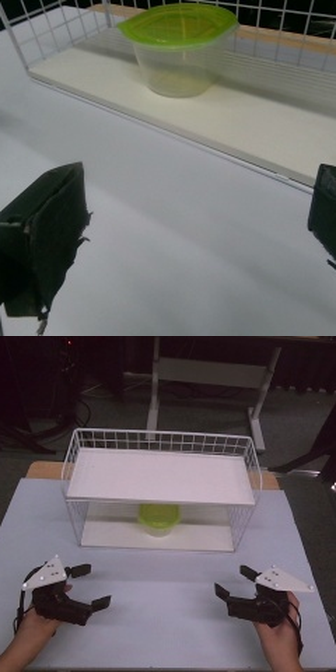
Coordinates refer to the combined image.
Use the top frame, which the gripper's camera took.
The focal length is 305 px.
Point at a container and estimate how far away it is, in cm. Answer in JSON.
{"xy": [179, 48], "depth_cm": 25.1}
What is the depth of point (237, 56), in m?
0.359
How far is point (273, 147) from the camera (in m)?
0.243
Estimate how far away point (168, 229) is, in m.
0.216
